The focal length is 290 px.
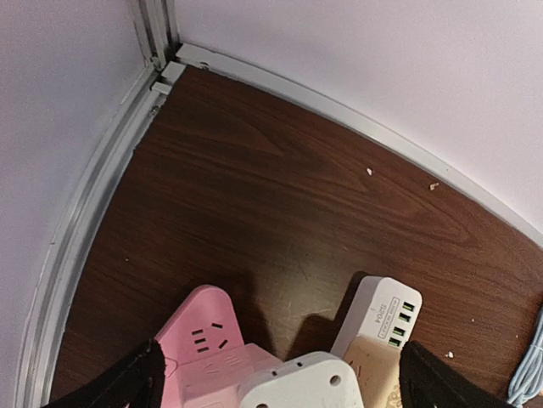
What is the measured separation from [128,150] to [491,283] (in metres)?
0.411

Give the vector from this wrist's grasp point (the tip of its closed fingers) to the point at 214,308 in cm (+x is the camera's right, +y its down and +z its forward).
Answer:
(-4.4, 1.1, 8.6)

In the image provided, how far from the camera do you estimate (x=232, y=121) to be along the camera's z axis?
242mm

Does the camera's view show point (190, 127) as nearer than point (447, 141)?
Yes

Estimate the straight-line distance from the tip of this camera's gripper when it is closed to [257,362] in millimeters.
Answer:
62

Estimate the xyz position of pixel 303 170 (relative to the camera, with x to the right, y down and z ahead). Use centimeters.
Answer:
(2.1, -3.6, 24.6)

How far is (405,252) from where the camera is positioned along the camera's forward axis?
250mm

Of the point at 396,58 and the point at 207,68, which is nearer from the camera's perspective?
the point at 396,58

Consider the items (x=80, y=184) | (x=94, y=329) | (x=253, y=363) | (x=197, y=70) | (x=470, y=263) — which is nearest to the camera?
(x=253, y=363)

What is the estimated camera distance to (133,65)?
0.755 feet

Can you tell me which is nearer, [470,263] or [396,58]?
[396,58]

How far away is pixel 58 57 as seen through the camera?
13.4 cm

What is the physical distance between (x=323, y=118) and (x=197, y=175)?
5.07 inches

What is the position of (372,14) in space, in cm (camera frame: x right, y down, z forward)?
(7.0, -14.7, 17.0)

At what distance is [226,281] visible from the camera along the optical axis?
0.216 metres

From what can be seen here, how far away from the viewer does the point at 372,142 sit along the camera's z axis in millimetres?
266

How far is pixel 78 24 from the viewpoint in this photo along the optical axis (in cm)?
13.7

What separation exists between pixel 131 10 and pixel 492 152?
1.243 feet

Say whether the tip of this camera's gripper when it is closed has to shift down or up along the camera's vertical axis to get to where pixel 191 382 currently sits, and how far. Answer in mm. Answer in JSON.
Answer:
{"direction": "down", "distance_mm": 40}

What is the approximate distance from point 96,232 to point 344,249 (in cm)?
21.0

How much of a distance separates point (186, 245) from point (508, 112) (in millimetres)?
301

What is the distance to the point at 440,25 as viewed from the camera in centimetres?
15.2

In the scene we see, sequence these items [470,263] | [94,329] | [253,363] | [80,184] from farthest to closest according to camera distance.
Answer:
[470,263] → [80,184] → [94,329] → [253,363]

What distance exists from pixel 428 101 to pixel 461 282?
190 millimetres

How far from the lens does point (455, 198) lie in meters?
0.276

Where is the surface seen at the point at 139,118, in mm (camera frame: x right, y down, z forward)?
(-127, -86, 230)

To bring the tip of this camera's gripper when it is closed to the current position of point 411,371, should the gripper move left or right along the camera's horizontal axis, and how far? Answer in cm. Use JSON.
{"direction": "right", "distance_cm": 4.5}
